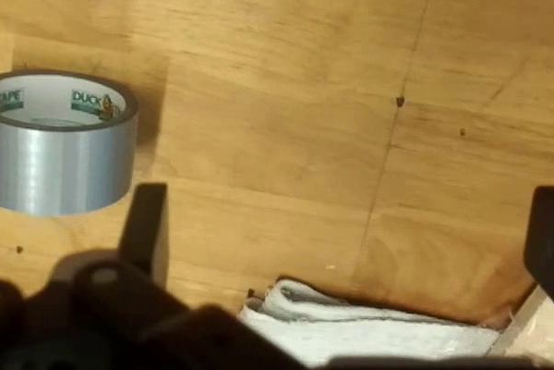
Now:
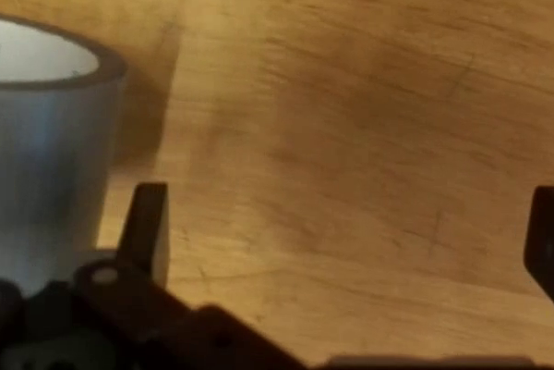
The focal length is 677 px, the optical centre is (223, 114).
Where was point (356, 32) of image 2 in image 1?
[188, 70]
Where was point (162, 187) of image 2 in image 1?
on the gripper
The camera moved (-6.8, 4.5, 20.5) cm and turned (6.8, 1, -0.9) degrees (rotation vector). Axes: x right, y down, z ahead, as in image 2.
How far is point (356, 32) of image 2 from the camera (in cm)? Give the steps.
Match in image 1: (188, 70)
Lens distortion: small
With the camera's turn undone = (188, 70) rotated by (-6.8, -1, 0.9) degrees = (176, 150)
Parallax in x = 176 - 356 = -180 px
Pixels from centre = 176 - 223 = -47 px
Depth = (focal length * move right - pixels from centre * move ahead) / parallax = (677 * (-6.8) - (-47) * 20.5) / (-180) = (-4603.6 - (-963.5)) / (-180) = -3640.1 / (-180) = 20.2 cm
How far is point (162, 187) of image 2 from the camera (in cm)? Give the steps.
Match in image 1: it moves with the camera, so can't triangulate
Estimated depth ~ 15.3 cm
